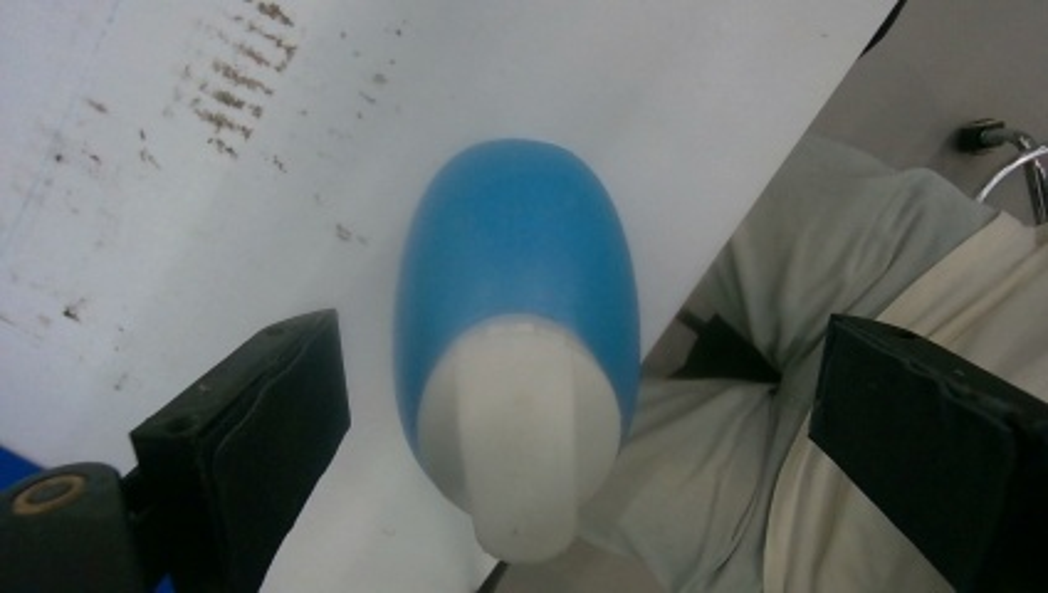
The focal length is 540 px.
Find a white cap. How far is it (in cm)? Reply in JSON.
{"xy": [517, 413], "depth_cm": 7.8}
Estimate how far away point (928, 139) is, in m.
0.89
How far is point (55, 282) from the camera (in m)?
0.26
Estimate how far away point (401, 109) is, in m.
0.25
